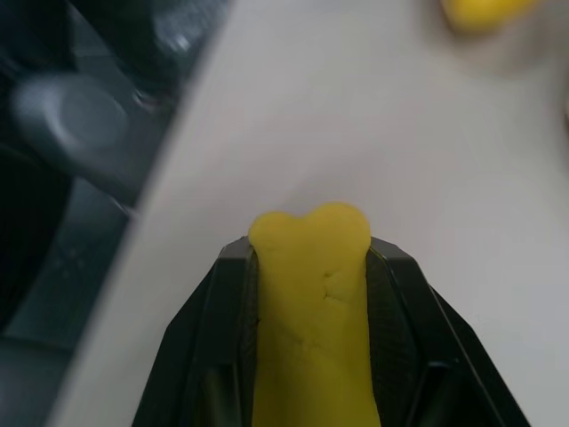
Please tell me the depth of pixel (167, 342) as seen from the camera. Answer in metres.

The camera sees pixel (167, 342) at a depth of 0.063 m.

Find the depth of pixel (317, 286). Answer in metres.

The camera sees pixel (317, 286) at a depth of 0.083 m.

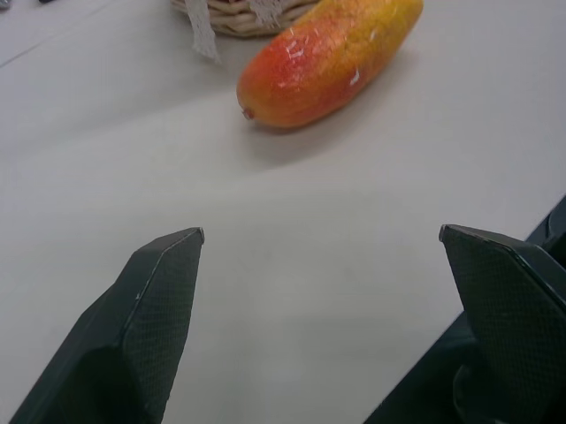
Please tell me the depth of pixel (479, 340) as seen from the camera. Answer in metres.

The camera sees pixel (479, 340) at a depth of 0.082 m.

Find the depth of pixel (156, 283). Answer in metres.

The camera sees pixel (156, 283) at a depth of 0.068 m.

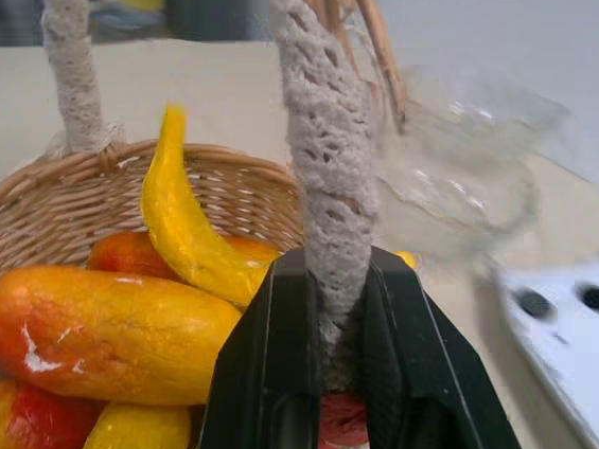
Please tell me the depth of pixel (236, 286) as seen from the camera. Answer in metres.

The camera sees pixel (236, 286) at a depth of 0.197 m.

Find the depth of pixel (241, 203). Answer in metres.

The camera sees pixel (241, 203) at a depth of 0.275 m.

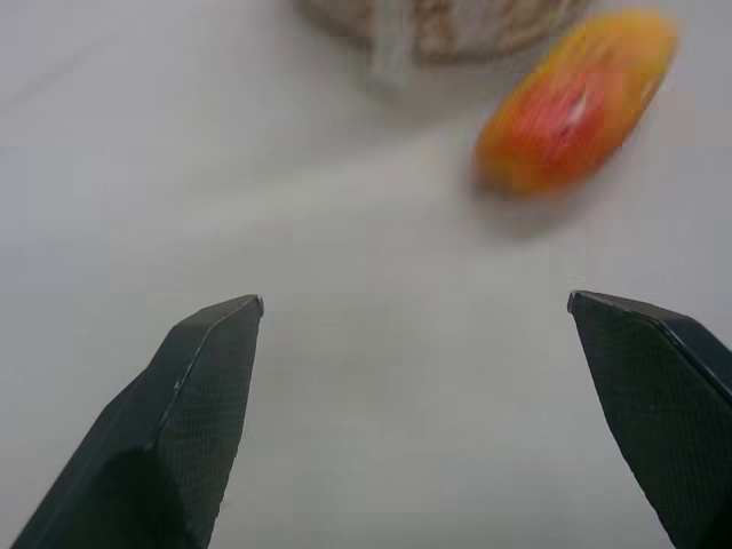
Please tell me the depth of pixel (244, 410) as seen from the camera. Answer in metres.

The camera sees pixel (244, 410) at a depth of 0.088 m.

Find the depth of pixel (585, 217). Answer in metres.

The camera sees pixel (585, 217) at a depth of 0.204 m.

